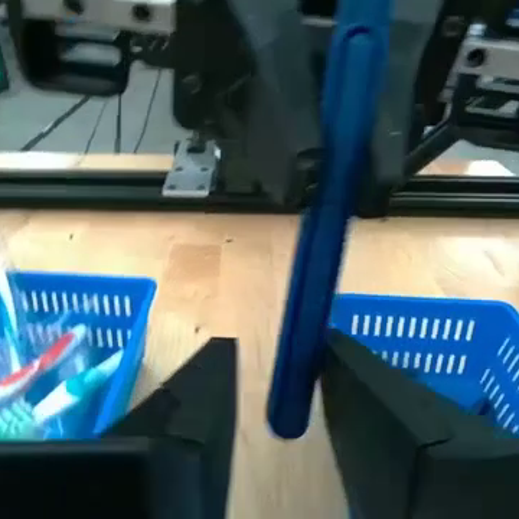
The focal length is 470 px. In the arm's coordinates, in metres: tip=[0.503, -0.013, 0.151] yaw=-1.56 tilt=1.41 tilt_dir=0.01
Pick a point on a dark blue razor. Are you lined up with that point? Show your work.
Dark blue razor: at (327, 216)
Where the gripper would land if lowered straight down: (274, 346)
Error right in the picture: about 0.008 m
Error up in the picture: about -0.007 m, after correcting for the viewing angle (in raw pixels, the point is above the landing spot)
Picture right, in the arm's axes = (cos(yaw), sin(yaw)) = (cos(-1.56), sin(-1.56)) = (0.011, -1.000)
Picture up, in the arm's axes = (-sin(yaw), cos(yaw)) = (1.000, 0.011)
Move = error right * picture right + error up * picture up = 0.008 * (0.011, -1.000) + (-0.007) * (1.000, 0.011) = (-0.007, -0.008) m
Target = tip + move = (0.503, -0.013) + (-0.007, -0.008) = (0.496, -0.021) m
Distance to move = sqrt((-0.007)^2 + (-0.008)^2) = 0.011 m
Lined up (within 0.02 m)? 0.011 < 0.02, so yes
